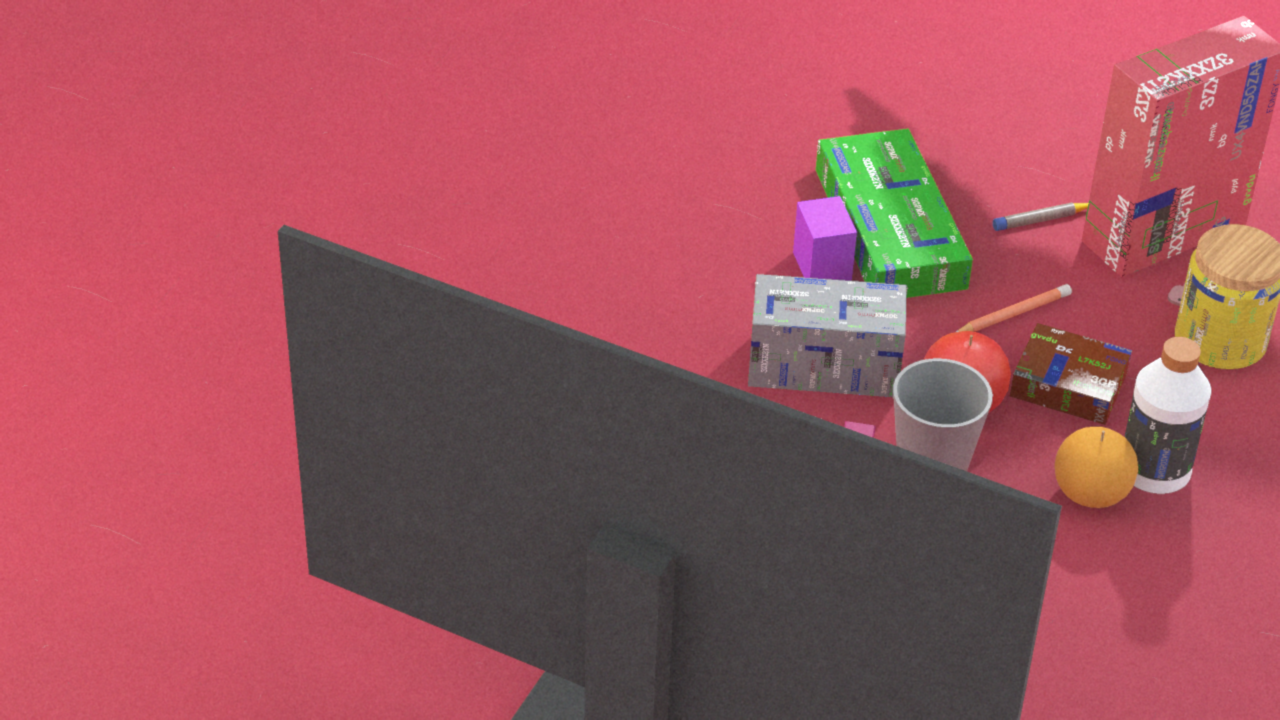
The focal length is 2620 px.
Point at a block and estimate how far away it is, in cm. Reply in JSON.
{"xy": [824, 239], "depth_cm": 236.0}
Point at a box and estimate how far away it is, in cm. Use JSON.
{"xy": [827, 335], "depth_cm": 225.1}
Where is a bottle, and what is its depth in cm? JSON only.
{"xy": [1168, 417], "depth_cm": 215.7}
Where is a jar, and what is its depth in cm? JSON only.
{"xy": [1231, 296], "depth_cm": 226.9}
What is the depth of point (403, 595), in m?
1.955
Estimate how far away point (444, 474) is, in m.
1.841
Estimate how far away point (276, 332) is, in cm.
233.6
